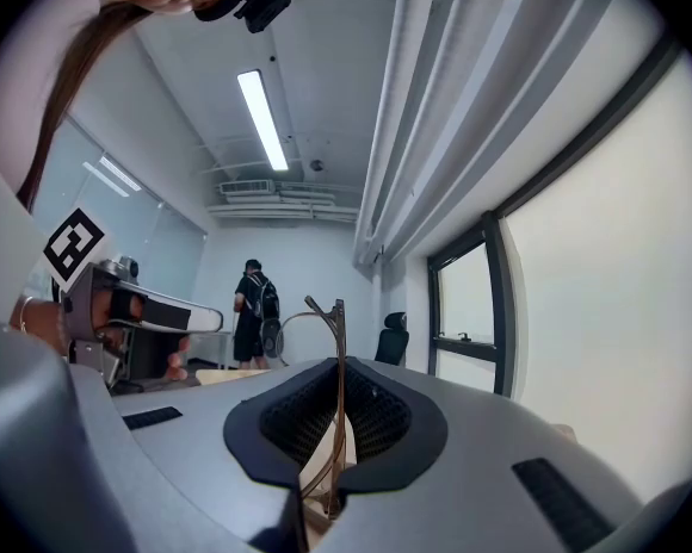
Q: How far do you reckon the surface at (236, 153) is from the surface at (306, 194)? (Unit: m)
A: Roughly 1.315 m.
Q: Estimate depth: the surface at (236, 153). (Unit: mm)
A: Roughly 2193 mm.
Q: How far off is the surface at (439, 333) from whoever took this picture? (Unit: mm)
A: Roughly 1620 mm.
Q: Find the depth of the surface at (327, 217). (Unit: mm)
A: Roughly 2795 mm.
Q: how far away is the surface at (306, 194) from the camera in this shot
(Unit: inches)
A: Roughly 105.0 in.
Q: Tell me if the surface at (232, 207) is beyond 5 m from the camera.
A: No.
